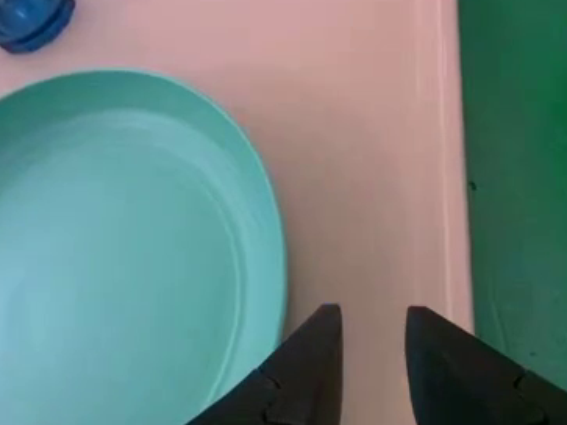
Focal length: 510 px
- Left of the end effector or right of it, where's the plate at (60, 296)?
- Left
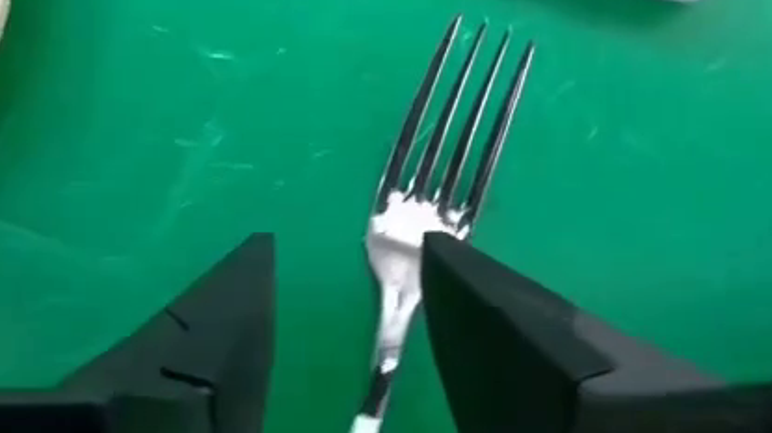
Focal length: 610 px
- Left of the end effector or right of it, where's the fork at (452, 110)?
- Right
